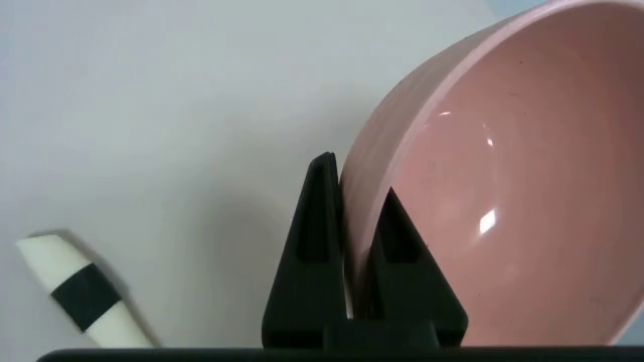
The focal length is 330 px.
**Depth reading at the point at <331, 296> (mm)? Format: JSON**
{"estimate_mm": 68}

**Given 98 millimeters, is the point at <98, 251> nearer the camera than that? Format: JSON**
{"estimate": false}

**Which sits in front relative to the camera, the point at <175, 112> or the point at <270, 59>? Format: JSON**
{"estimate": "point at <175, 112>"}

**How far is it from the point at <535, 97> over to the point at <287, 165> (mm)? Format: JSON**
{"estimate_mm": 180}

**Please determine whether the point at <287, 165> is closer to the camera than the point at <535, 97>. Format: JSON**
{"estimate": false}

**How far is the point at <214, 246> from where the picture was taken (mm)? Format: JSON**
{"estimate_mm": 223}

